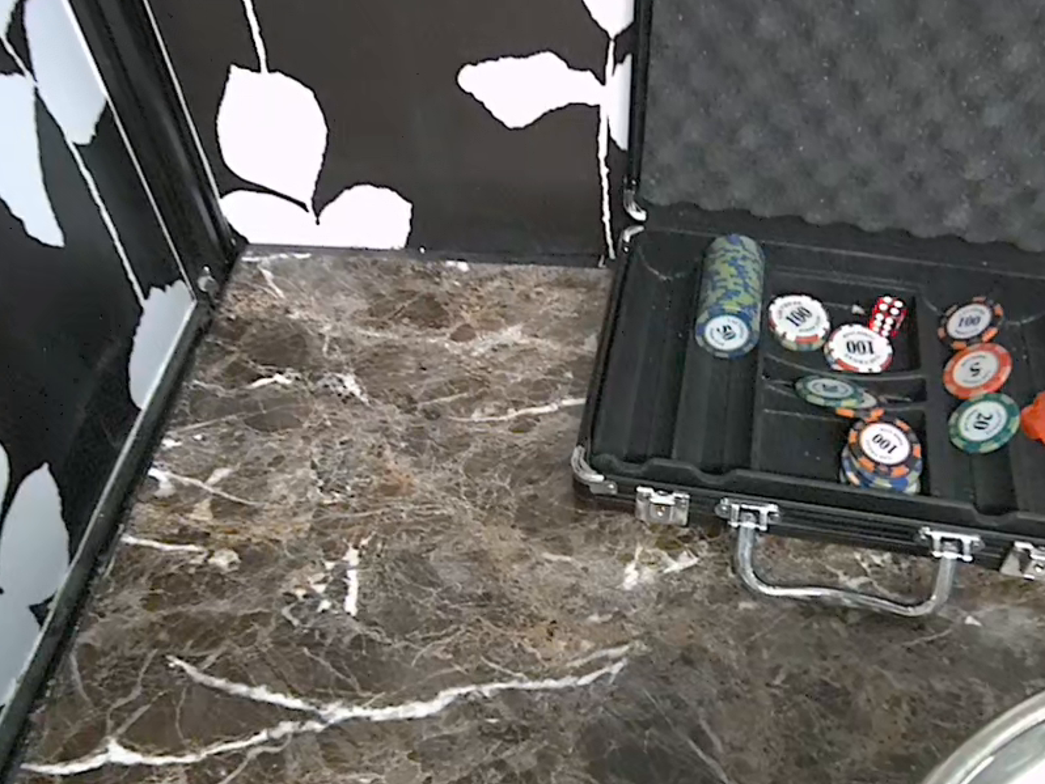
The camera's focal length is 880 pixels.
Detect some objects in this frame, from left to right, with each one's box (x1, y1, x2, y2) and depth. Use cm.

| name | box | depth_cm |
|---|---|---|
| poker chip | [767, 294, 830, 352] | 56.8 |
| poker chip | [795, 374, 884, 419] | 51.6 |
| poker chip | [825, 323, 893, 374] | 55.5 |
| poker chip | [841, 418, 923, 493] | 49.1 |
| poker chip | [939, 298, 1003, 348] | 56.2 |
| poker chip | [943, 343, 1012, 401] | 53.8 |
| poker chip | [948, 394, 1021, 454] | 51.1 |

